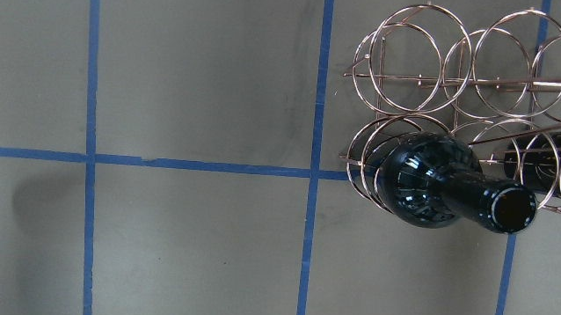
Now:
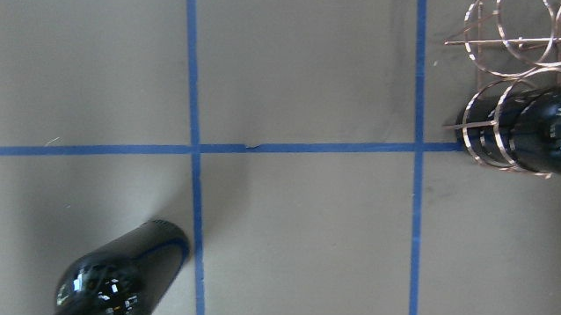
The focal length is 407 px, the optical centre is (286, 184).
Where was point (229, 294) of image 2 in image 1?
[117, 304]
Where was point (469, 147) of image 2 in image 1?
[354, 180]
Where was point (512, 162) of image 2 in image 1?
[379, 202]
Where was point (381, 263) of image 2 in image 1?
[271, 284]
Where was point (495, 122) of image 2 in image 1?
[361, 163]
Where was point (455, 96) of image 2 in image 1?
[352, 127]
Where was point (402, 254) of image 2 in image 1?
[292, 277]
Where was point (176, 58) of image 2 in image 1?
[75, 65]
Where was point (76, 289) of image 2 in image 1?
out of view
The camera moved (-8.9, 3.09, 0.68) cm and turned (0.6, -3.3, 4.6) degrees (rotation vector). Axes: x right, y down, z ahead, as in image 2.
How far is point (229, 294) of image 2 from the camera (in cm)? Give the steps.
Same point in image 1: (117, 304)
Lens distortion: small
Without the rotation = (117, 304) rotated by (-0.6, 3.3, -4.6) degrees = (153, 318)
Parallax in x = 153 - 229 = -76 px
Pixels from centre = 153 - 286 = -133 px
Depth = (focal length * move right - pixels from centre * move ahead) / parallax = (407 * (-8.9) - (-133) * 0.68) / (-76) = (-3622.3 - (-90.44)) / (-76) = -3531.86 / (-76) = 46.5 cm
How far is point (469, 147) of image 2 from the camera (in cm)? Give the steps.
Same point in image 1: (354, 180)
Lens distortion: small
Without the rotation = (354, 180) rotated by (-0.6, 3.3, -4.6) degrees = (378, 178)
Parallax in x = 378 - 469 = -91 px
Pixels from centre = 378 - 286 = 92 px
Depth = (focal length * move right - pixels from centre * move ahead) / parallax = (407 * (-8.9) - 92 * 0.68) / (-91) = (-3622.3 - 62.56) / (-91) = -3684.86 / (-91) = 40.5 cm
